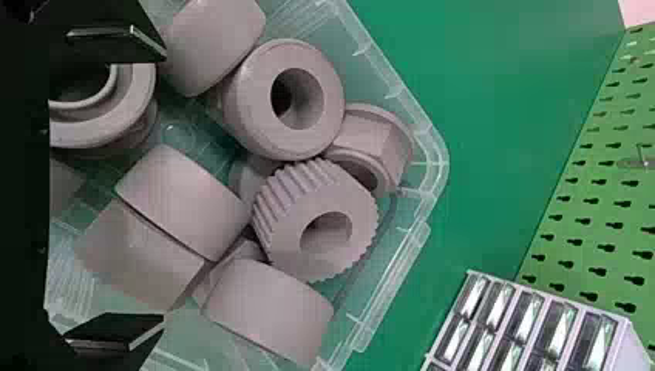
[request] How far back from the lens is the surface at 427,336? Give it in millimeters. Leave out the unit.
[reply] 547
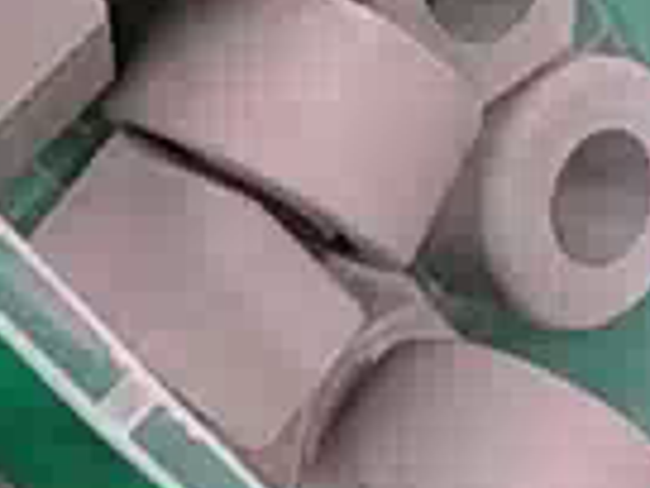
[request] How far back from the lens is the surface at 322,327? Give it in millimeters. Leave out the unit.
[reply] 280
